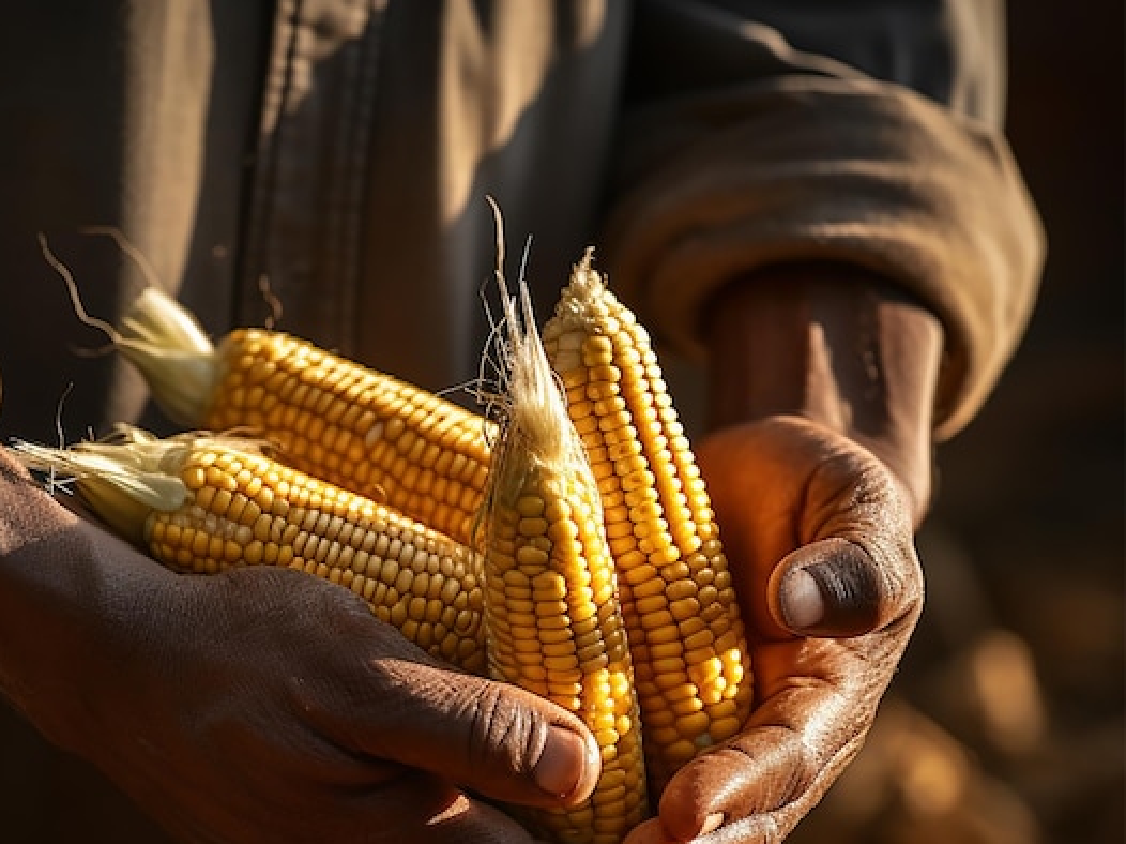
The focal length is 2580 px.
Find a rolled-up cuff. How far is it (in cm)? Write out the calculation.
Position in the image: (829, 211)
Edges: (624, 176), (1043, 253)
Span in pixels = √((1043 - 624)² + (253 - 176)²) = 426 px
Real span ≈ 13.2 cm
Depth = focal length · real span / span in pixels = 2580 · 13.2 / 426 = 79.9 cm
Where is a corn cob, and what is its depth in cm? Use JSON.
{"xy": [559, 592], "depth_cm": 63.5}
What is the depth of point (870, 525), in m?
0.67
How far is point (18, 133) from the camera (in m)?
0.76
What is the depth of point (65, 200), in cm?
76.3
